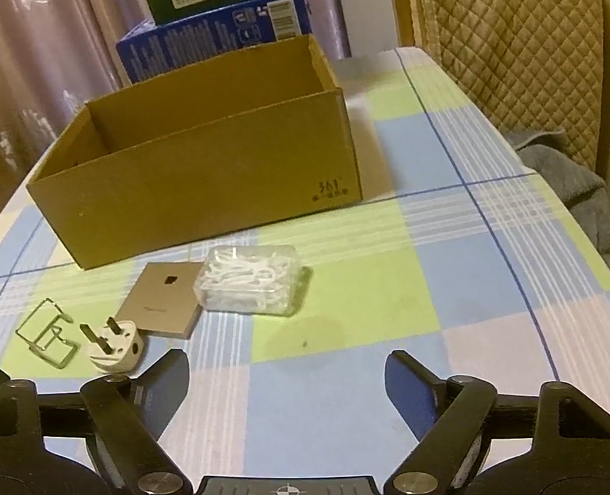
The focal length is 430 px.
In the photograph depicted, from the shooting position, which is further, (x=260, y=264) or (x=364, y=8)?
(x=364, y=8)

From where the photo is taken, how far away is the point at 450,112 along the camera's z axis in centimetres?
55.5

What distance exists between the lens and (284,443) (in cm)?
27.5

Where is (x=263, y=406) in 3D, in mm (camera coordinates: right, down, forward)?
(-30, 115, 300)

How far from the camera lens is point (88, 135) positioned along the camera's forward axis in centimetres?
52.4

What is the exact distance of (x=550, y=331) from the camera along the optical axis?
11.31 inches

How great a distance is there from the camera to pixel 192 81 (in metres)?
0.54

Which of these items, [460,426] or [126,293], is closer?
[460,426]

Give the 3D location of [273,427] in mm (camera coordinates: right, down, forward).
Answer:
(-21, 125, 284)

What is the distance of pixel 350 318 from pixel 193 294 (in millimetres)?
146

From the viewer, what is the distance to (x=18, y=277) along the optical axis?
0.49 m

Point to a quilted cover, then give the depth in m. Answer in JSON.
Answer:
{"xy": [509, 44], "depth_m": 0.696}

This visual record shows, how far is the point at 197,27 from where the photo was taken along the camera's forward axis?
539 mm

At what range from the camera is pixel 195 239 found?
1.506 feet

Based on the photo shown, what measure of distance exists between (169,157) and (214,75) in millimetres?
213

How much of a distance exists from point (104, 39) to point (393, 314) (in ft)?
5.19

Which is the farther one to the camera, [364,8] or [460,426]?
[364,8]

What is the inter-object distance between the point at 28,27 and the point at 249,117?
5.296 feet
